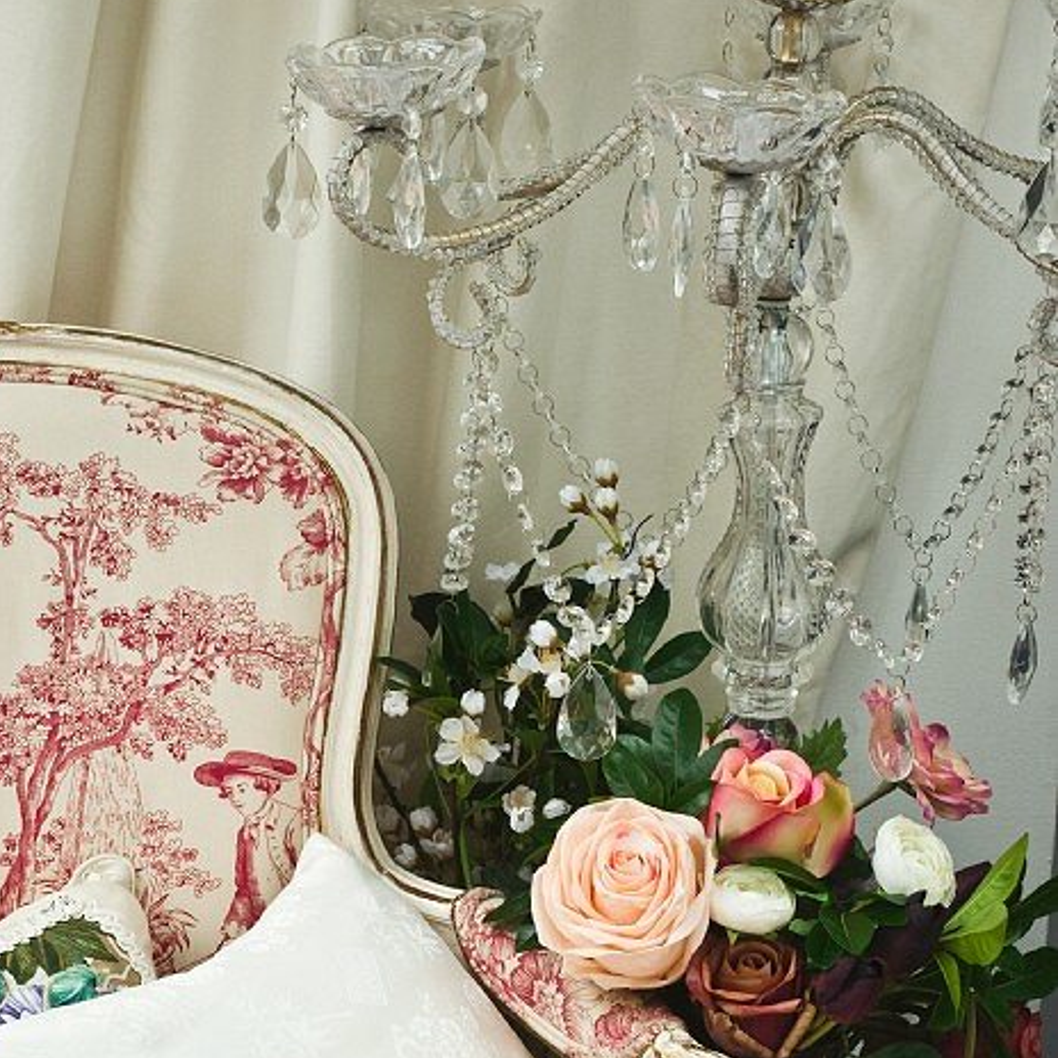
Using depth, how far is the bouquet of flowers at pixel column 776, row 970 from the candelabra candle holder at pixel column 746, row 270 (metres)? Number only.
0.36

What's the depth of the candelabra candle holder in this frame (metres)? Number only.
1.72

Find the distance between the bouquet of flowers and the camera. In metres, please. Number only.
1.79

